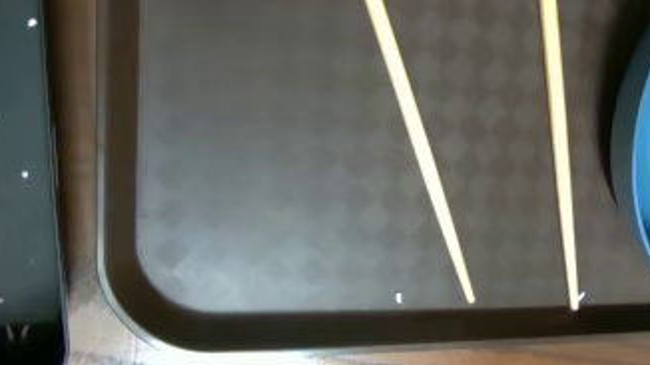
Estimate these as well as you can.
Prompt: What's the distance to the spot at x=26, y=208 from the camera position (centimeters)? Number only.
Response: 27.5

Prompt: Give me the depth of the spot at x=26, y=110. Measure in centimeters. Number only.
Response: 26.7

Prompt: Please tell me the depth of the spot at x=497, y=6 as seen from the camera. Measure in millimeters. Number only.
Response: 287

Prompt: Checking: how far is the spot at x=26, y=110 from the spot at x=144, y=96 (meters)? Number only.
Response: 0.043

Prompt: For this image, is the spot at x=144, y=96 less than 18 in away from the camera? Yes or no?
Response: Yes.

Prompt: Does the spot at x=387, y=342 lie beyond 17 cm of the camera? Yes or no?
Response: Yes.

